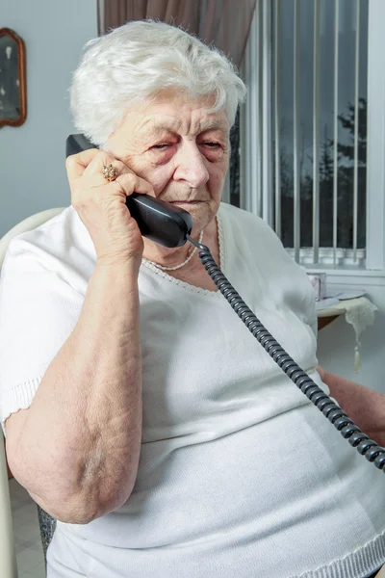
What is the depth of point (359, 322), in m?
2.66
